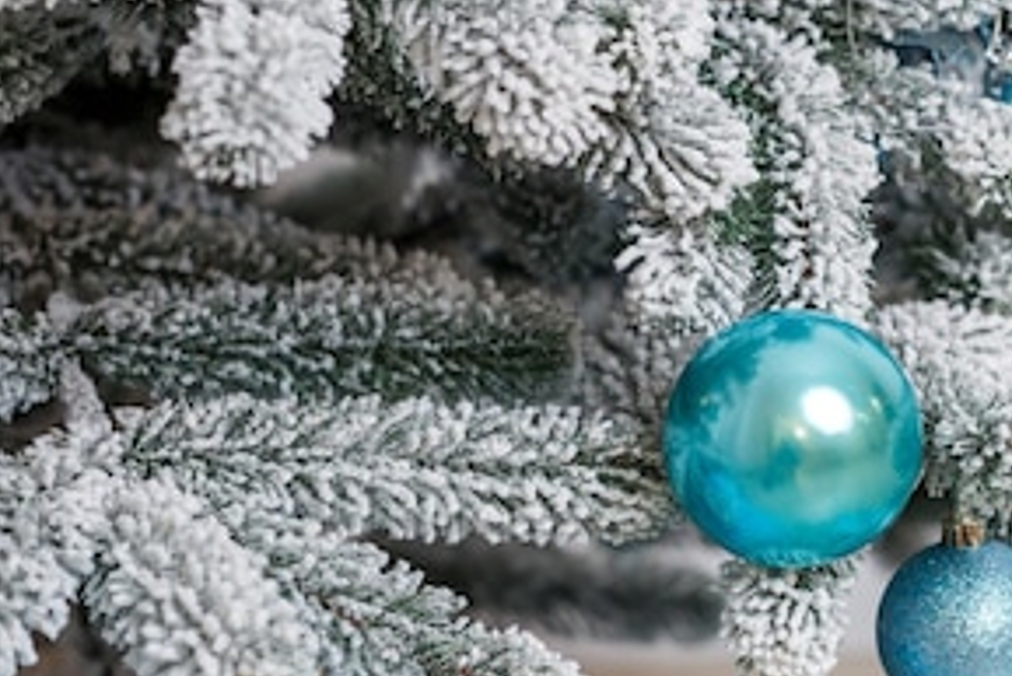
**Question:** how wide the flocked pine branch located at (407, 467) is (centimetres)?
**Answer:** approximately 4.5 cm

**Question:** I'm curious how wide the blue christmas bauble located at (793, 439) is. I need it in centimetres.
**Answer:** approximately 7.9 cm

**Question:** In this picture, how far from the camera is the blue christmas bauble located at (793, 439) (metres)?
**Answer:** approximately 1.109 m

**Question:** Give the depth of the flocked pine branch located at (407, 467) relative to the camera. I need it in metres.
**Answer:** approximately 1.154 m

